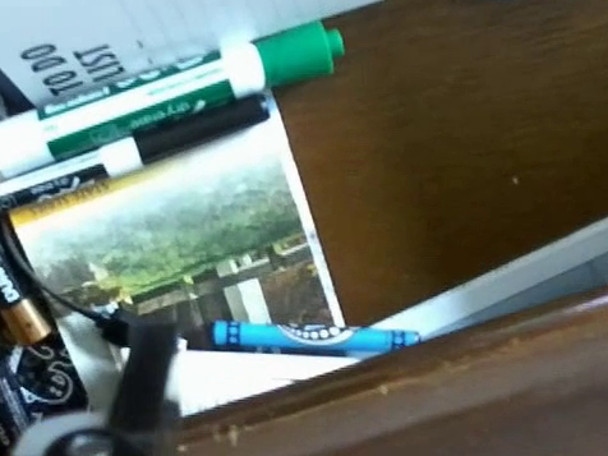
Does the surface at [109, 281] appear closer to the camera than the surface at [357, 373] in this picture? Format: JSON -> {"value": false}
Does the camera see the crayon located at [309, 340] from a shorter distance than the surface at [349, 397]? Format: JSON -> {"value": false}
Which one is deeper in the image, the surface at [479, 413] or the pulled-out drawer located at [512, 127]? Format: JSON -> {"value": "pulled-out drawer located at [512, 127]"}
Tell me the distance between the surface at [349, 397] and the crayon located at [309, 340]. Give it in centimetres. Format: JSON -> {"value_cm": 12.7}
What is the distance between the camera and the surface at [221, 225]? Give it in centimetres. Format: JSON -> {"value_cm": 33.1}
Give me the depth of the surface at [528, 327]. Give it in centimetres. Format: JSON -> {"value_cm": 21.4}
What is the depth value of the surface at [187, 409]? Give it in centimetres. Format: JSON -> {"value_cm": 30.4}
